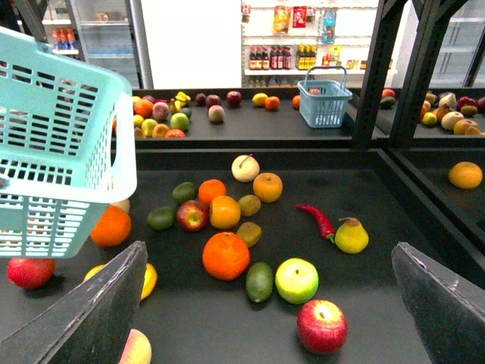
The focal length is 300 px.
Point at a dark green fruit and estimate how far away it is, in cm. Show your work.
Location: (260, 280)
Opposite edges: (259, 262), (259, 302)
Size in pixels = 302 - 262 = 40 px
True size ≈ 7.9 cm
Distance from the camera = focal length * true size / size in pixels = 300 * 7.9 / 40 = 59.2 cm
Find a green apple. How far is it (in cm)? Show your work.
Location: (297, 279)
Opposite edges: (297, 258), (297, 304)
Size in pixels = 304 - 258 = 46 px
True size ≈ 8.6 cm
Distance from the camera = focal length * true size / size in pixels = 300 * 8.6 / 46 = 56.1 cm
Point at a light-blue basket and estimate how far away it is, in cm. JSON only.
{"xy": [61, 152], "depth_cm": 57.2}
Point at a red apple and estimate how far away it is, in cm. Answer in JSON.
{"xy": [323, 327], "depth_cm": 47.2}
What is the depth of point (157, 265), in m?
0.666
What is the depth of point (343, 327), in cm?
47.9
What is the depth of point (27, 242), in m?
0.416
